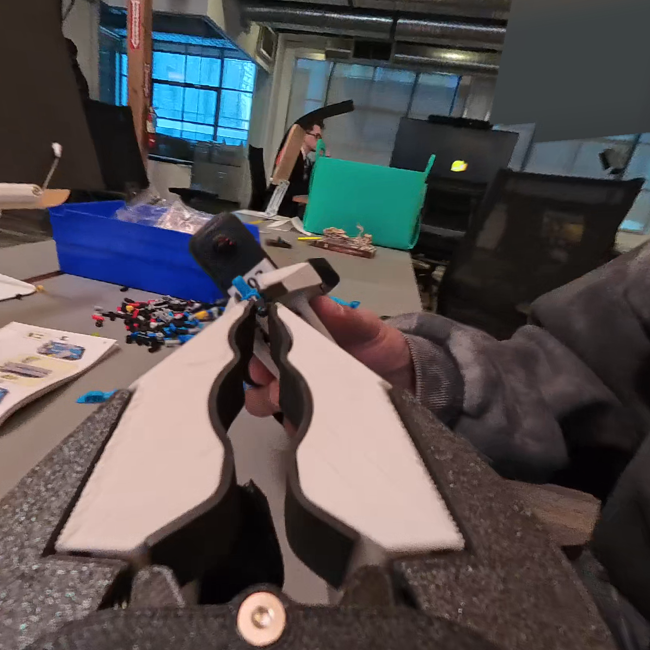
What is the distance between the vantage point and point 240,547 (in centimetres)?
23.8

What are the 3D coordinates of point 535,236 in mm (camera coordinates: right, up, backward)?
(637, 265, -1451)

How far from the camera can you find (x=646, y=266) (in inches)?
13.85

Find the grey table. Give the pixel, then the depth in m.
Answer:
(71, 295), 0.547 m

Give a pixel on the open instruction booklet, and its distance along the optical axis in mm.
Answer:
(22, 366), 348 mm

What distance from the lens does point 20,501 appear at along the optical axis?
2.42 inches

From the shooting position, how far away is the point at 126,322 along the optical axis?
490 mm

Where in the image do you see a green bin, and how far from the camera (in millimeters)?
(363, 198), 1527 millimeters

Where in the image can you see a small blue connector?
(247, 287)

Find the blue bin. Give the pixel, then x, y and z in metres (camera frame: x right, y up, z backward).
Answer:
(119, 249), at (-0.313, 0.108, -0.598)

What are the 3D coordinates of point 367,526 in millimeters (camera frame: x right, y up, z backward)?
(6, -32, -66)

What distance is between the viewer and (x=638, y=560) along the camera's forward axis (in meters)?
0.279

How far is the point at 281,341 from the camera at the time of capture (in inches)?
4.80

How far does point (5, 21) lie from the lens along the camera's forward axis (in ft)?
1.574

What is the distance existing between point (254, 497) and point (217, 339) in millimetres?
196

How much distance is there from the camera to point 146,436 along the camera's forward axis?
7.7 cm
